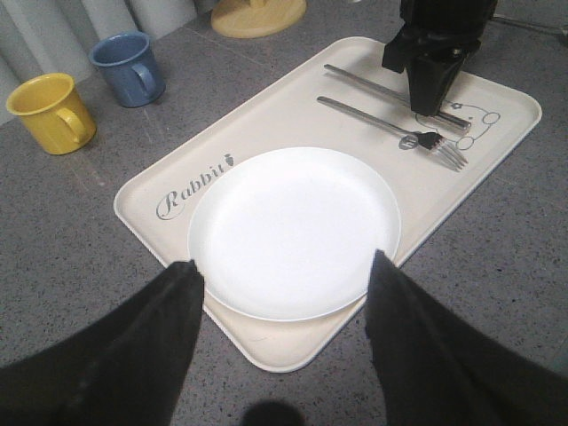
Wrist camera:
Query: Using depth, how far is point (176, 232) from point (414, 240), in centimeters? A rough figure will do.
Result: 22
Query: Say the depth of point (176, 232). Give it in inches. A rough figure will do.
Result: 16
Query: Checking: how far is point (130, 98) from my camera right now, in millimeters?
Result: 551
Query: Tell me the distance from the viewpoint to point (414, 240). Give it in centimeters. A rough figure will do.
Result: 37
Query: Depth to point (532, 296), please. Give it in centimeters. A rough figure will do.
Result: 32
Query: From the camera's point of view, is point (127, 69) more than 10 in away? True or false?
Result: True.
